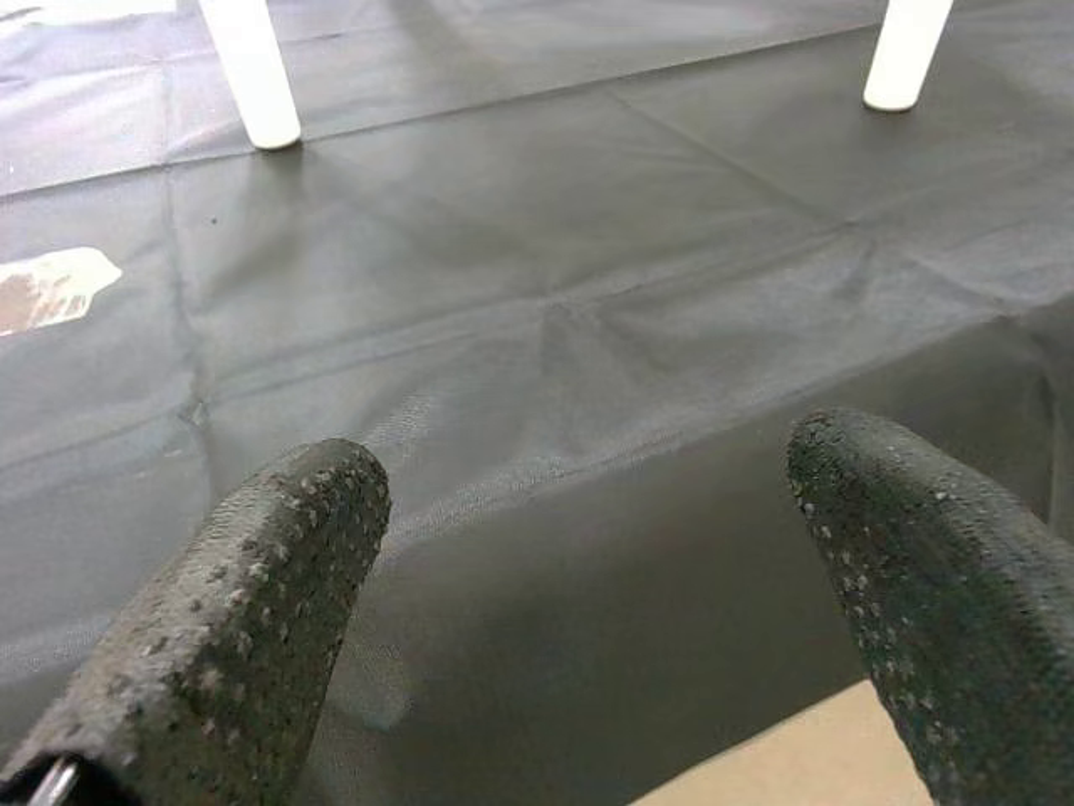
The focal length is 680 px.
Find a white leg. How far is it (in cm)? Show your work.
Location: (915, 24)
Edge pixels: (877, 42), (930, 60)
Apparent span = √((930 − 877)² + (60 − 42)²) = 56 px
True span ≈ 2.8 cm
Depth = focal length × true span / apparent span = 680 × 2.8 / 56 = 34.0 cm
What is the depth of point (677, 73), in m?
0.428
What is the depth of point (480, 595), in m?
0.177
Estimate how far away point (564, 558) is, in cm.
18.1
